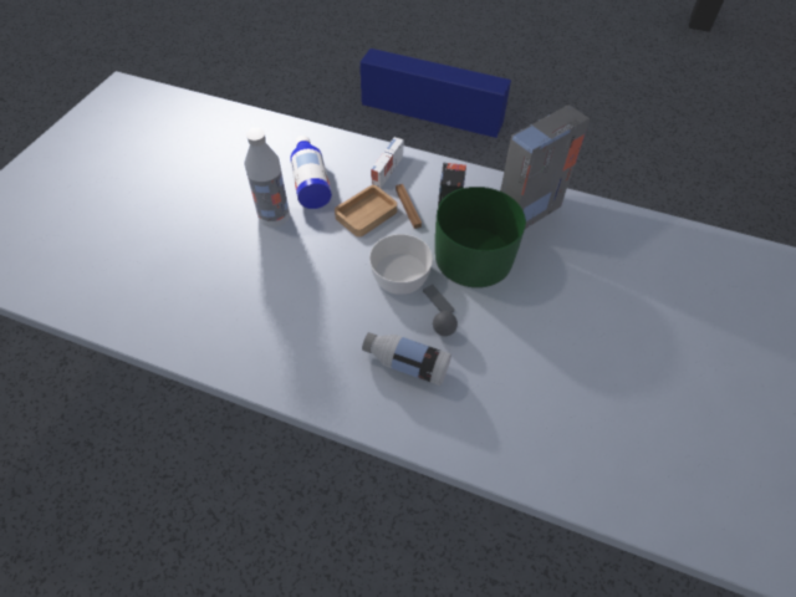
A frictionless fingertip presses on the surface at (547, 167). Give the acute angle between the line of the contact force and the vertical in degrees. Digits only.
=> 90
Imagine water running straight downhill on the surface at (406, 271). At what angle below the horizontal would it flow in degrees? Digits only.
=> 0
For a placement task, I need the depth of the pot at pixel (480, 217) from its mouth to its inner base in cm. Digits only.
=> 9.6
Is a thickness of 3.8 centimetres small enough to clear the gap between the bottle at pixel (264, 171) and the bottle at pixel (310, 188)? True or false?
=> False
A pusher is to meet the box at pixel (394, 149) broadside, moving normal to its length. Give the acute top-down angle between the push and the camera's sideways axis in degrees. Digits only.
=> 25
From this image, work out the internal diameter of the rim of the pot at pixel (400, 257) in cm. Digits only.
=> 10.2
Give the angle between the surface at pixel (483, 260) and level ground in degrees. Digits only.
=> 89
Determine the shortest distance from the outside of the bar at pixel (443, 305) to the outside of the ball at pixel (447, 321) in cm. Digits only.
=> 0.9
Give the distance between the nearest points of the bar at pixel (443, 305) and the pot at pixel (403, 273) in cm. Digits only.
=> 0.7
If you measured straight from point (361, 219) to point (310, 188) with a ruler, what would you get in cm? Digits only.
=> 10.7
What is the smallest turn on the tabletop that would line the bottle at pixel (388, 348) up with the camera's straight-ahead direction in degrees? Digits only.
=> 69
